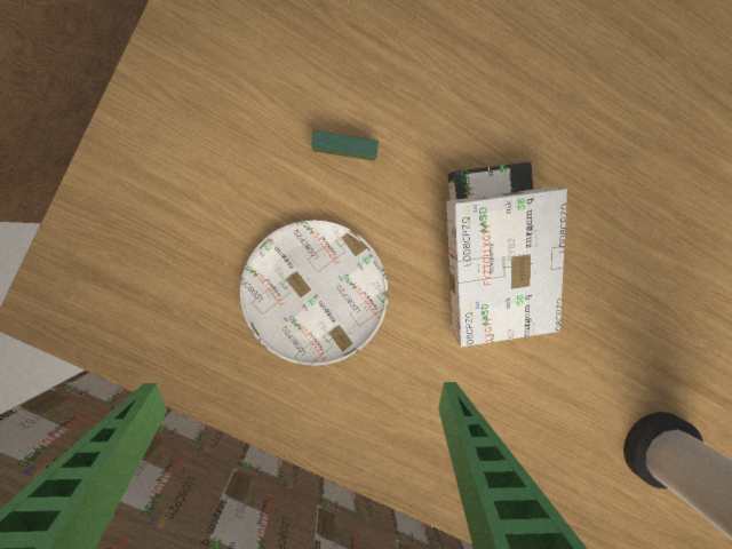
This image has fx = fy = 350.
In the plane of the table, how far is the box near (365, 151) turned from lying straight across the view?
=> 8°.
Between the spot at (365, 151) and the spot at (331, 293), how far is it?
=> 154 millimeters.
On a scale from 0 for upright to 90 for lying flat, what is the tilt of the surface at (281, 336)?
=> 75°.
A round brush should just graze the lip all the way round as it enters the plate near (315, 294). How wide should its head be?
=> 152 millimeters.
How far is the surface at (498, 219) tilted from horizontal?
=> 11°.
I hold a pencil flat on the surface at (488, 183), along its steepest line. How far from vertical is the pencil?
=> 90°.
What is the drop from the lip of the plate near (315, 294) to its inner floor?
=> 10 millimeters.
